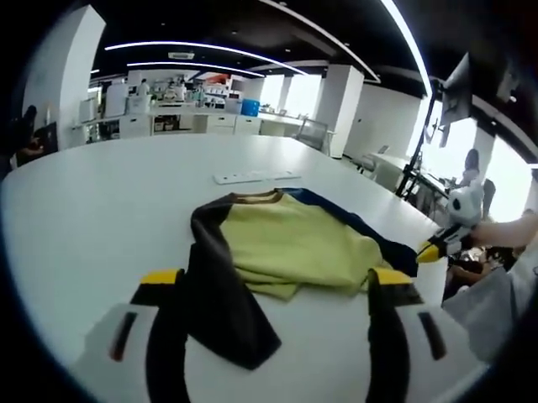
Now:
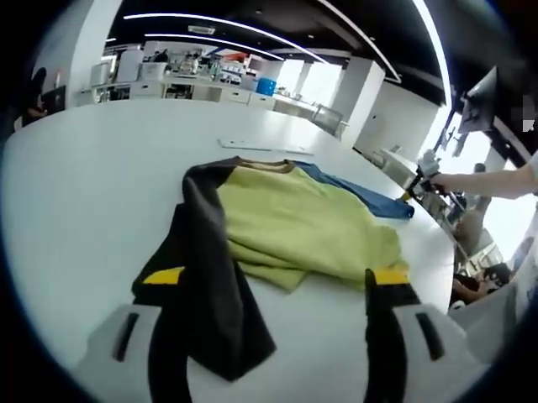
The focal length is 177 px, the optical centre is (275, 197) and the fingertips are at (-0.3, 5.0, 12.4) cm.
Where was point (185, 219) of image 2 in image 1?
[199, 256]
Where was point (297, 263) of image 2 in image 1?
[293, 278]
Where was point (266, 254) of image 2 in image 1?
[267, 275]
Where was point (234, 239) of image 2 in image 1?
[239, 266]
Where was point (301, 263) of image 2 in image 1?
[297, 278]
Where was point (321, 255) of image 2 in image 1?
[311, 270]
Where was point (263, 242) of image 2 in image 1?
[263, 265]
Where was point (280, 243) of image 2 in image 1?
[278, 264]
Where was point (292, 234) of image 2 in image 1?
[287, 256]
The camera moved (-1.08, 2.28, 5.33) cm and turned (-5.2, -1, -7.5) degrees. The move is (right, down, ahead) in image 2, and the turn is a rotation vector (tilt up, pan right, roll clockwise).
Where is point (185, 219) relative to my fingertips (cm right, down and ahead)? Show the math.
Same point in image 1: (199, 256)
Lens distortion: too large to triangulate
Depth ≈ 17.5 cm
Right of the camera ≈ -9.9 cm
Down from the camera ≈ 2.4 cm
Offset = (right, down, depth) − fingertips = (-9.9, 2.4, 17.5) − (-0.3, 5.0, 12.4) = (-9.6, -2.6, 5.1) cm
Would closing now pinch that exact spot? no
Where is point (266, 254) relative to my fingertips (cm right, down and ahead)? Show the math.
Same point in image 1: (267, 275)
Lens distortion: small
With the camera's turn undone = (267, 275) rotated by (5.2, 1, 7.5) degrees = (262, 255)
Parallax in x = 262 − 266 = -4 px, too small to triangulate
Depth ≈ 18.0 cm
Right of the camera ≈ -0.9 cm
Down from the camera ≈ 6.1 cm
Offset = (right, down, depth) − fingertips = (-0.9, 6.1, 18.0) − (-0.3, 5.0, 12.4) = (-0.6, 1.1, 5.6) cm
Would closing now pinch that exact spot? no
